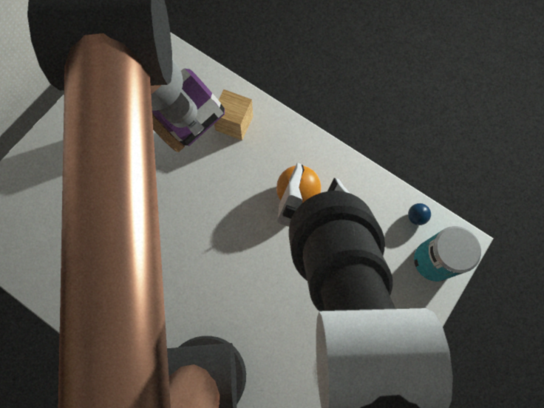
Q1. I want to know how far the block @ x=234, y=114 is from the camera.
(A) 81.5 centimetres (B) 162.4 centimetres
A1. (A)

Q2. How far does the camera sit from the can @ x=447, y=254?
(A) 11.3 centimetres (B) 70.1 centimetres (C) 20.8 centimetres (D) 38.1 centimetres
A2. (B)

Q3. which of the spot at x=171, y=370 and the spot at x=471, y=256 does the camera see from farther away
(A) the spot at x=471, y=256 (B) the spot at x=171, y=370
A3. (A)

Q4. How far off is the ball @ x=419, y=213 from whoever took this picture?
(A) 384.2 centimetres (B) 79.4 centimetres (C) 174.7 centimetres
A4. (B)

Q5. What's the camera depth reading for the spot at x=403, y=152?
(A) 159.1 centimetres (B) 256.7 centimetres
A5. (A)

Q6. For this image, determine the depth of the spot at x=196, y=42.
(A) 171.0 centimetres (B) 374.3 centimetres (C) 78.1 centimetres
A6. (A)

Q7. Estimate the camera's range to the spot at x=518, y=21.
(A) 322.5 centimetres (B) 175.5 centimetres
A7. (B)

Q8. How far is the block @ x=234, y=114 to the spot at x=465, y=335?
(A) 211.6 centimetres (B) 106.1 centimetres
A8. (B)

